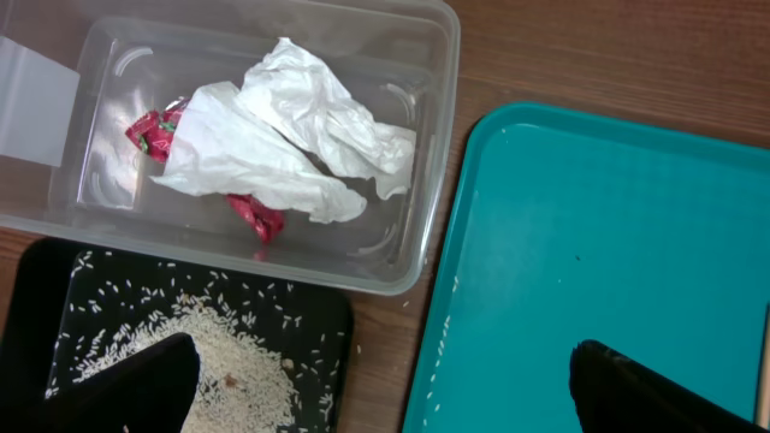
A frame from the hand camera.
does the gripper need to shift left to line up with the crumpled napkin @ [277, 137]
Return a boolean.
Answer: true
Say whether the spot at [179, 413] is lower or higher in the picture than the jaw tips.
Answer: lower
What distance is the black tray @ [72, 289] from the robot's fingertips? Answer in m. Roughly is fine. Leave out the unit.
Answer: 0.37
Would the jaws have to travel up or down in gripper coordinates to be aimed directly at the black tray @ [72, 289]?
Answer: down
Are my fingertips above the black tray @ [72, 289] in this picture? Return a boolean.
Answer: false
